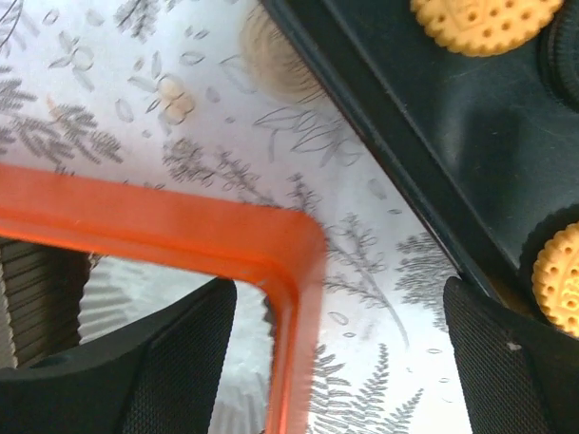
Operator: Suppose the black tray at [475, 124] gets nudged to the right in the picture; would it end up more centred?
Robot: no
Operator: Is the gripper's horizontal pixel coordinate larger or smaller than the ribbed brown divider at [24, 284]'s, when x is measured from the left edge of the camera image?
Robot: larger
